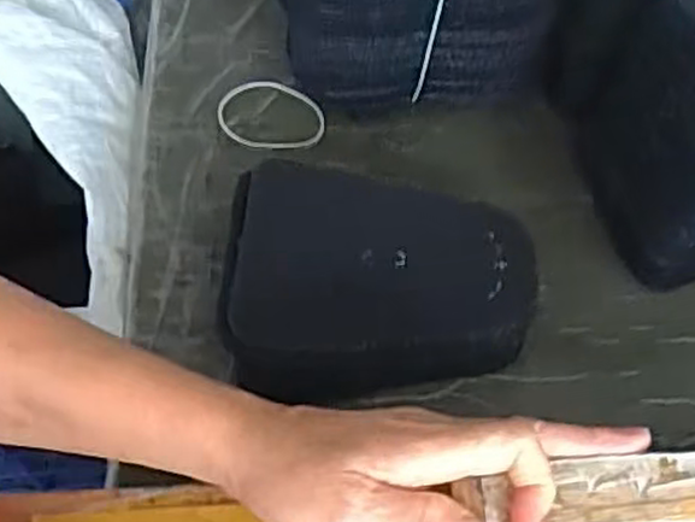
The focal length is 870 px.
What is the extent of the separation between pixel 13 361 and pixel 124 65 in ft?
0.866

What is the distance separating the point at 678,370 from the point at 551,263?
0.292ft

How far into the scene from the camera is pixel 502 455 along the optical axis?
1.077 ft

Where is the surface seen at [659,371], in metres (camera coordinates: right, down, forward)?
(0.164, 0.058, 0.450)

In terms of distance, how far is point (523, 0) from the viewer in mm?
446

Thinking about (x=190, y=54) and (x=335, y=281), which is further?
(x=190, y=54)

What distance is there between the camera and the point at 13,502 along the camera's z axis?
371 millimetres

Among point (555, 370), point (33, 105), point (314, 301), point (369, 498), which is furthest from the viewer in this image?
point (33, 105)

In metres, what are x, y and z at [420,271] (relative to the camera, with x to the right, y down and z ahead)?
(0.036, 0.005, 0.421)

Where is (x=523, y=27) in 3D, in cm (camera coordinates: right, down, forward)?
(9.4, -12.4, 46.3)

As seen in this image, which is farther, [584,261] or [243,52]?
[243,52]

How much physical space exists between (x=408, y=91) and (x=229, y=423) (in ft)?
0.790

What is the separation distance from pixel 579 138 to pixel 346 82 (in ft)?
0.479

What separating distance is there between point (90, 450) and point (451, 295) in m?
0.175

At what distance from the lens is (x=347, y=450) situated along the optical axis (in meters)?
0.327

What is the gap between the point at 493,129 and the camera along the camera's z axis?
52.2 cm

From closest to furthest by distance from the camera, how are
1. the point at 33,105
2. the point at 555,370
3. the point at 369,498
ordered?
the point at 369,498
the point at 555,370
the point at 33,105

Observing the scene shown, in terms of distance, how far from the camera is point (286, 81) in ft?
1.765

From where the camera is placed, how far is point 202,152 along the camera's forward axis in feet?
1.673

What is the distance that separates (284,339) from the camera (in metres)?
0.394

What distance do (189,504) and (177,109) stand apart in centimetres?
25.2

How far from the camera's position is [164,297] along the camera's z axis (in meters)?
0.457

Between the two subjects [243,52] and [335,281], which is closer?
[335,281]
